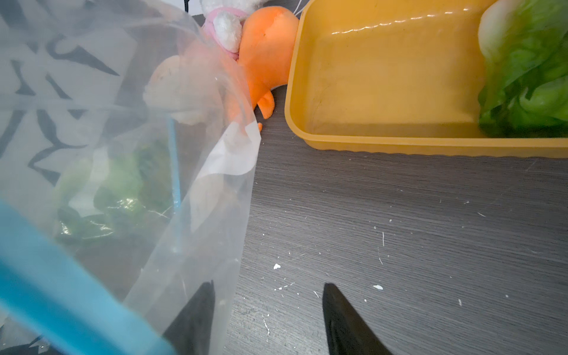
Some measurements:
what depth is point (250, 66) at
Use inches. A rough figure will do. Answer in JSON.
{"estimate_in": 12}
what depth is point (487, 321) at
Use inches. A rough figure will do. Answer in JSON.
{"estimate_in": 8}
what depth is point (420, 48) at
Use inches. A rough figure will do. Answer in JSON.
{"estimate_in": 12}
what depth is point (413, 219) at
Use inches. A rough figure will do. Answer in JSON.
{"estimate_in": 10}
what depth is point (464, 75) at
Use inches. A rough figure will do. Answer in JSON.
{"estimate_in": 10}
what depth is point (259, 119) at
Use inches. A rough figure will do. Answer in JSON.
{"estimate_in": 15}
